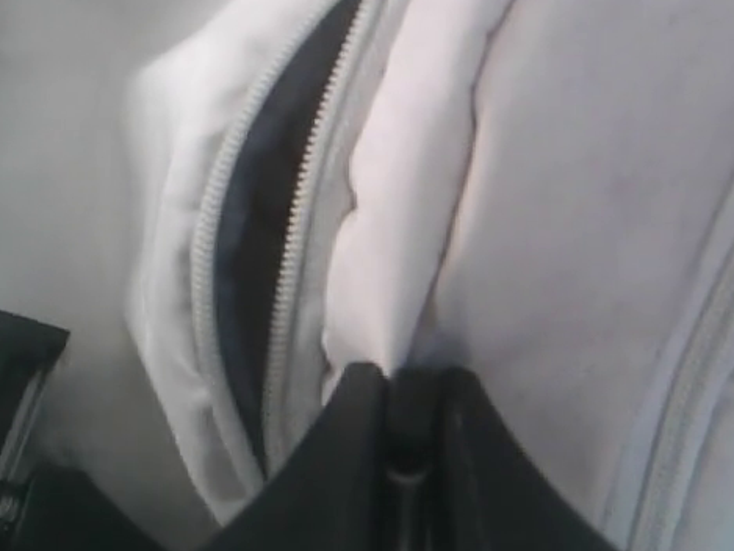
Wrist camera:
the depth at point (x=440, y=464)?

Roughly 9.3 centimetres

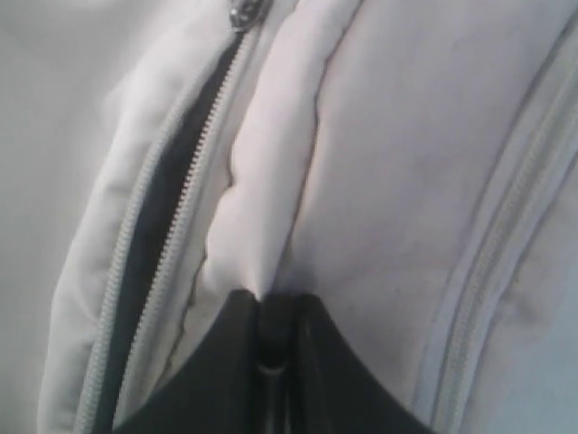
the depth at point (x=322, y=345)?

Roughly 9.5 centimetres

